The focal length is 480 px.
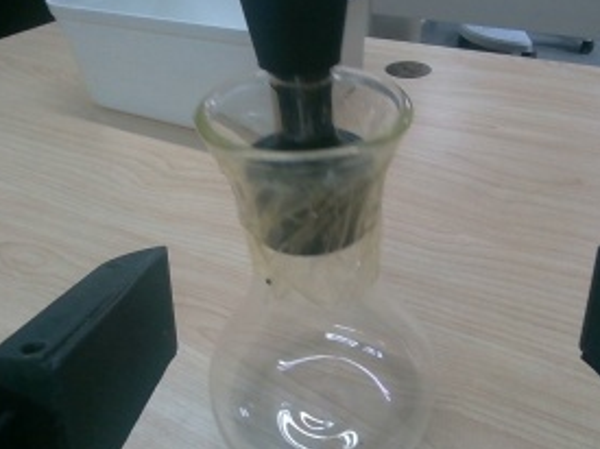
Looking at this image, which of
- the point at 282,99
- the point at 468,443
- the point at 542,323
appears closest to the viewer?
the point at 282,99

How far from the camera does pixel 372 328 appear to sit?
24.0 centimetres

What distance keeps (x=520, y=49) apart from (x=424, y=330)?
82.04 inches

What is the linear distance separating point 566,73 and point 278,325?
0.424m

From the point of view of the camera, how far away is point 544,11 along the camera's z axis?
135.6 centimetres

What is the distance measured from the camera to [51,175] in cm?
38.3

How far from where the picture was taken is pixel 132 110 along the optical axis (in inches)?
17.81

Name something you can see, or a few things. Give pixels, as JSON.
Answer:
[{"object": "glass flask", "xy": [317, 301]}]

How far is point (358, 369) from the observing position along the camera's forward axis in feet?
0.729

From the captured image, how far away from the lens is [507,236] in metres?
0.285

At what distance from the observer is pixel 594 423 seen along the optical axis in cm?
19.1

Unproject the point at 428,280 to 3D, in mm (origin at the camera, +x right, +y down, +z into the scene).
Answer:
(73, 32, 262)

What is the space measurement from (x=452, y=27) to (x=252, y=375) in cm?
234.7

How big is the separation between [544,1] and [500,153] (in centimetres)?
127.9

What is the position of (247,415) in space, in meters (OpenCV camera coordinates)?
(-0.023, 0.084, 0.209)

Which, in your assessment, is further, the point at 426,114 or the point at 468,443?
the point at 426,114

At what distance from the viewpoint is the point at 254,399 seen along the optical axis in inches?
8.47

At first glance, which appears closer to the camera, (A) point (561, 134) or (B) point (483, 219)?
(B) point (483, 219)
